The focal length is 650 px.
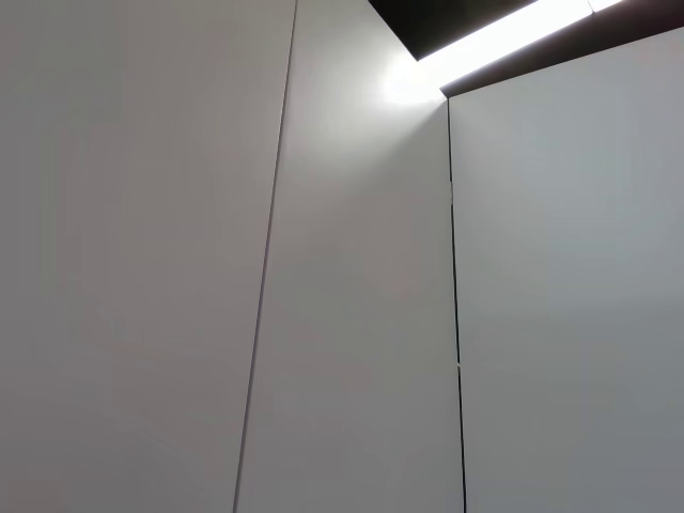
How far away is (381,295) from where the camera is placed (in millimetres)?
806

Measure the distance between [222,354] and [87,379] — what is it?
132 millimetres

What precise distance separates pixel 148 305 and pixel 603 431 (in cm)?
60.0

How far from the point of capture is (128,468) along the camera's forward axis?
44.3 centimetres

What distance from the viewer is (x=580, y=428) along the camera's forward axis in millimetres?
831

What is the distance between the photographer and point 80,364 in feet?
1.41

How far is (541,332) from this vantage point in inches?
35.70

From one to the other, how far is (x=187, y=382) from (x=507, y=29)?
267.0 cm

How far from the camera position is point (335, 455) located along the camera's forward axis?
2.145ft

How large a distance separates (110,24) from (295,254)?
0.887ft

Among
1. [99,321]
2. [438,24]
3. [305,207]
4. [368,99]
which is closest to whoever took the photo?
[99,321]

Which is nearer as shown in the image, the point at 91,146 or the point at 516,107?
the point at 91,146

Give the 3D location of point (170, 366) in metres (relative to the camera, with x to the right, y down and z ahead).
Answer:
(-0.124, 0.080, 0.492)

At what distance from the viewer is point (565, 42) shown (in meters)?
2.89

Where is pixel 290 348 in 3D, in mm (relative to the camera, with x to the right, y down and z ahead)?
(-43, 86, 624)

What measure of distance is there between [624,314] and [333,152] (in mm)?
426

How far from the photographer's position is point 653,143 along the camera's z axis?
88.5 centimetres

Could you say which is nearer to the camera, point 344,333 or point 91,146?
point 91,146

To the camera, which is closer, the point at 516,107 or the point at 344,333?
the point at 344,333

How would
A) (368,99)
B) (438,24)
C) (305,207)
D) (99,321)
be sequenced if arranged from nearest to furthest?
(99,321) < (305,207) < (368,99) < (438,24)

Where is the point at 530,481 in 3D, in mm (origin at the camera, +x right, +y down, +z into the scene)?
(254, 288, 851)

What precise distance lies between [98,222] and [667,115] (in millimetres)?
763

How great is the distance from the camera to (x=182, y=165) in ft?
1.78
